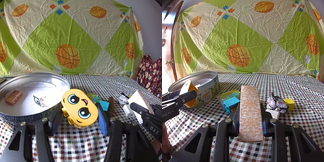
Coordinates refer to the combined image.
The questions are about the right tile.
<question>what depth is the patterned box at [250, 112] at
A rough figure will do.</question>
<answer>8 cm</answer>
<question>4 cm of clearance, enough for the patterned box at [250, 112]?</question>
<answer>yes</answer>
